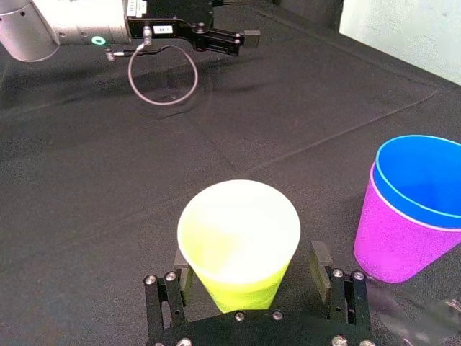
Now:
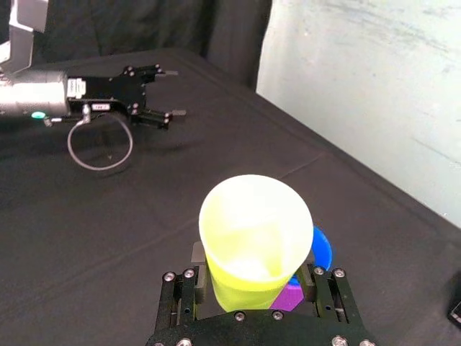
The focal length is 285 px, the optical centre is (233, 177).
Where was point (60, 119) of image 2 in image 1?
[123, 53]
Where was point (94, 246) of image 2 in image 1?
[152, 185]
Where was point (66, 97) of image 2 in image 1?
[126, 17]
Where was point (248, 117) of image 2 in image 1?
[332, 56]
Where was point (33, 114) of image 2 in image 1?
[93, 39]
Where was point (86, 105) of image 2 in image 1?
[146, 27]
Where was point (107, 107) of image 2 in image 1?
[170, 29]
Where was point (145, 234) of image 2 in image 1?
[210, 175]
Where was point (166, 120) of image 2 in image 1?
[237, 41]
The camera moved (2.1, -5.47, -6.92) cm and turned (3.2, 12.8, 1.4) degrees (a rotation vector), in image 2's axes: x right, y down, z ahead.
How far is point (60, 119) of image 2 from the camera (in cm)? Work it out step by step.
Same point in image 1: (123, 53)
Lens distortion: small
With the camera's turn undone = (123, 53) rotated by (-3.2, -12.8, -1.4) degrees = (42, 61)
Disparity in y = 61 − 119 = -58 px
Pixels from centre = 61 − 177 = -116 px
Depth = (focal length × move down − pixels from centre × move ahead) / disparity = (285 × (-5.47) − (-116) × (-6.92)) / (-58) = (-1558.95 − 802.72) / (-58) = -2361.67 / (-58) = 40.7 cm
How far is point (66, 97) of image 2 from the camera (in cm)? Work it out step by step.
Same point in image 1: (126, 17)
Lens distortion: small
With the camera's turn undone = (126, 17) rotated by (-3.2, -12.8, -1.4) degrees = (46, 23)
Disparity in y = 23 − 97 = -74 px
Pixels from centre = 23 − 177 = -154 px
Depth = (focal length × move down − pixels from centre × move ahead) / disparity = (285 × (-5.47) − (-154) × (-6.92)) / (-74) = (-1558.95 − 1065.68) / (-74) = -2624.63 / (-74) = 35.5 cm
